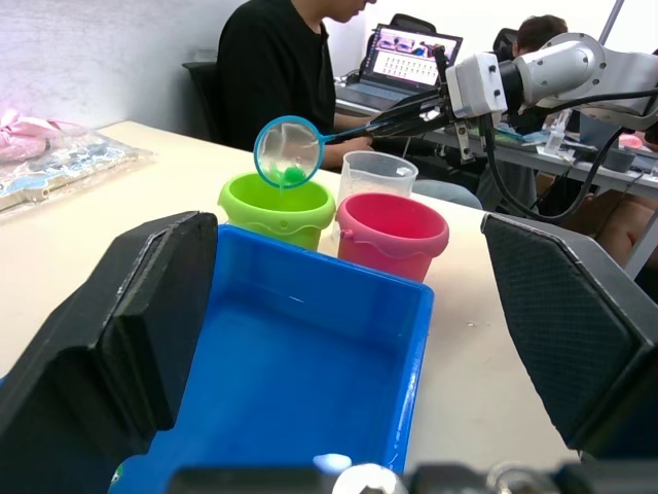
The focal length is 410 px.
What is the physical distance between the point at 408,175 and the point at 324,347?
211mm

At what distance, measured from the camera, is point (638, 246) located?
1.142 metres

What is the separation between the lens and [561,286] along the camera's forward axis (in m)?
0.069

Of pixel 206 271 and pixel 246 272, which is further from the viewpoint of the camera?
pixel 246 272

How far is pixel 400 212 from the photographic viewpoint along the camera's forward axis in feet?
1.359

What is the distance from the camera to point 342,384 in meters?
0.303

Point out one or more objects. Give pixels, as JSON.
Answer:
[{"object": "clear cup", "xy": [377, 175]}]

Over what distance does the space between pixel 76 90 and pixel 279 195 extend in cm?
52.2

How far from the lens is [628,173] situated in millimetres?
1086

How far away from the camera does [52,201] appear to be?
1.642 ft

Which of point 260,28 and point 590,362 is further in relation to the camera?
point 260,28

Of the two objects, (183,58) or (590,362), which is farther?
(183,58)

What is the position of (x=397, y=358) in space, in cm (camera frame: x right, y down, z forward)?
(5.6, 9.4, 33.1)

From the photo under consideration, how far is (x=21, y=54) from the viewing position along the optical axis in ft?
1.992

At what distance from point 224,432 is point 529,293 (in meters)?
0.230

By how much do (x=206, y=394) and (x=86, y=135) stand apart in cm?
54.0

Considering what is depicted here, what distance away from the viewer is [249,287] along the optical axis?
36.4 centimetres

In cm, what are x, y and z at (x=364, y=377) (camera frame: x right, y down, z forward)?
(2.7, 10.3, 31.4)
